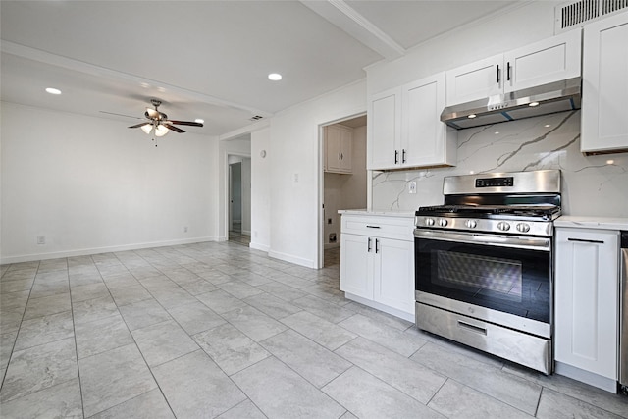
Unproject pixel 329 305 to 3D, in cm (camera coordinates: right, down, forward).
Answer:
(15, 97, 281)

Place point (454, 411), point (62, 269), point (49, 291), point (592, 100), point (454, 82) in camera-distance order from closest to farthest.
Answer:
point (454, 411) → point (592, 100) → point (454, 82) → point (49, 291) → point (62, 269)

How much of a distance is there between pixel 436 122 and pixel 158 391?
9.16 feet

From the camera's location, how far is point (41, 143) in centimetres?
473

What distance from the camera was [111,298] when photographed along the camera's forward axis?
3023 mm

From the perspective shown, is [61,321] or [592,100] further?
[61,321]

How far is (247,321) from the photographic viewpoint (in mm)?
2457

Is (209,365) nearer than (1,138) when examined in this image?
Yes

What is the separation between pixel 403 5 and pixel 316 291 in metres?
2.82

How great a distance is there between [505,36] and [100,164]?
6.41 metres

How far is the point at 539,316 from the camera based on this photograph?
1.67 metres

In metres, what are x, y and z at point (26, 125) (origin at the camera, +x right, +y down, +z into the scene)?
(-4.72, -1.39, 4.59)

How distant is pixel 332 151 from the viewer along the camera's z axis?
213 inches

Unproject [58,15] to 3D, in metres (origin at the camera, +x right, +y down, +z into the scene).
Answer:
(-2.12, -1.61, 2.31)

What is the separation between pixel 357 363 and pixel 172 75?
3.70 metres

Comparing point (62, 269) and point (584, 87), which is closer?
point (584, 87)

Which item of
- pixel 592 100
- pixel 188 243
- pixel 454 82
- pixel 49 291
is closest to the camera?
pixel 592 100

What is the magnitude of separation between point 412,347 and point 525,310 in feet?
2.50

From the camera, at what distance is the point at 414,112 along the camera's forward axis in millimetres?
2588

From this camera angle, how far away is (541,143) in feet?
6.98

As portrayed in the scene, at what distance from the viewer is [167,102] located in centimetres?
438

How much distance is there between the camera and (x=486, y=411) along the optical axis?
141 centimetres

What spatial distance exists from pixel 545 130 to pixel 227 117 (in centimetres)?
474
